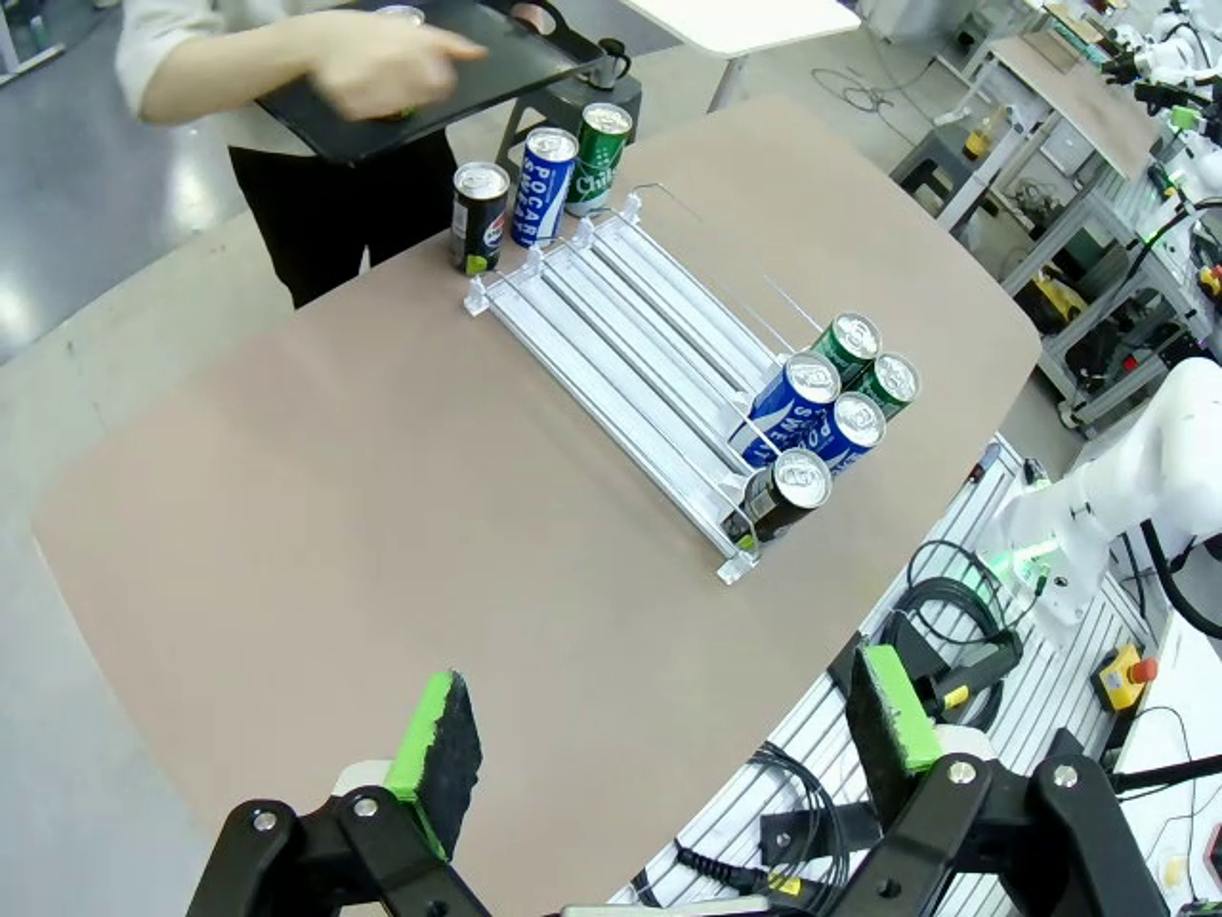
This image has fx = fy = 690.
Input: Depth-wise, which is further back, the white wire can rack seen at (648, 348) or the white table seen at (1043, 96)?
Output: The white table.
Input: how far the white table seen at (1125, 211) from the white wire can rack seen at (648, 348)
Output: 189.1 cm.
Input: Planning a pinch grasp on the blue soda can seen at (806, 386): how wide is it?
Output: 5.3 cm.
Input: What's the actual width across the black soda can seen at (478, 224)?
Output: 5.0 cm.
